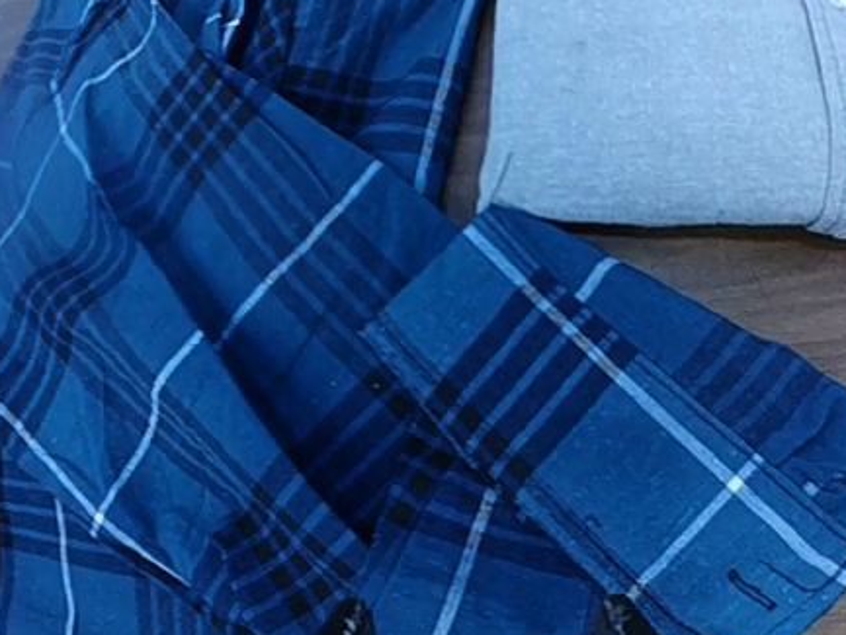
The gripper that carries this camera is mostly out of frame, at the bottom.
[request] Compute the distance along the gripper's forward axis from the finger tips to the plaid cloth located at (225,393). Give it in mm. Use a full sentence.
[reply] Along where the gripper points, the separation between its tips and the plaid cloth located at (225,393) is 90mm.
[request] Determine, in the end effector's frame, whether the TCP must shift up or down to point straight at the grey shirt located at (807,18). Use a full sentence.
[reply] For pointing at the grey shirt located at (807,18), the required vertical shift in the gripper frame is up.
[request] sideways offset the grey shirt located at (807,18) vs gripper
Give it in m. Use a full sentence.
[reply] In the left-right direction, the grey shirt located at (807,18) is displaced from the claw by 0.104m right.
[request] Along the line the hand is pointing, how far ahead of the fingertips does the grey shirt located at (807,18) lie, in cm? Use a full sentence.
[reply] Along where the gripper points, the separation between its tips and the grey shirt located at (807,18) is 13.6cm.
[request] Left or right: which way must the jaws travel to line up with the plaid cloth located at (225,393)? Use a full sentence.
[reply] Horizontally, the plaid cloth located at (225,393) is offset from the gripper to the left.
